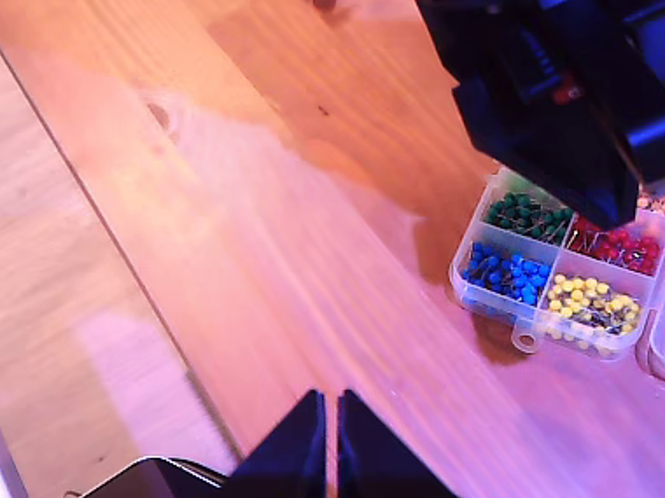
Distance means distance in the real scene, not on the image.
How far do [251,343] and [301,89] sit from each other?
0.394 feet

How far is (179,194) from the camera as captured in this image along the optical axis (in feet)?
1.06

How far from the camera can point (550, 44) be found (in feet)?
0.60

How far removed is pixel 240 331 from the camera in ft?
0.95

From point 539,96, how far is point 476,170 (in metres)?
0.13

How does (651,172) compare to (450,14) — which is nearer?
(651,172)

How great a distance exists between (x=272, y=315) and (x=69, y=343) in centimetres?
98.8

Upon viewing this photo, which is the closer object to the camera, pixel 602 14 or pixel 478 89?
pixel 602 14

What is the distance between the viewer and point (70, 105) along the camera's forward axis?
14.03 inches

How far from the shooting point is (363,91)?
34.0cm

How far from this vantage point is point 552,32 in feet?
0.59

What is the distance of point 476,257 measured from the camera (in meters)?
0.28

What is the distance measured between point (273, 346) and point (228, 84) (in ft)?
0.43

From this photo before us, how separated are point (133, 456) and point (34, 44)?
827mm

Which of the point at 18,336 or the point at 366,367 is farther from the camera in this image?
the point at 18,336

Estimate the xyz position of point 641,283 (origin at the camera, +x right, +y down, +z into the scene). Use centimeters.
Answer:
(10.4, 1.2, 27.1)

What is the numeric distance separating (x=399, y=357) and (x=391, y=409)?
19mm

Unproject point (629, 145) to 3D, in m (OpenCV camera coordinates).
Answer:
(0.052, -0.018, 0.141)

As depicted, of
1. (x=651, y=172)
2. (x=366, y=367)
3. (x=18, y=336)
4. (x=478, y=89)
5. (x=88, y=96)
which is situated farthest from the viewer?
(x=18, y=336)

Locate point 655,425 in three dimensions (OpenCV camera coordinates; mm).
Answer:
(103, 56, 256)

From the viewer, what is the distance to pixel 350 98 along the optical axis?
33.9 centimetres

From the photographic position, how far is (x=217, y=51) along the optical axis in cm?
36.3

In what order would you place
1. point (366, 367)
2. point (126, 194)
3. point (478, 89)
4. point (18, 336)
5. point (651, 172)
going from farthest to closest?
point (18, 336), point (126, 194), point (366, 367), point (478, 89), point (651, 172)
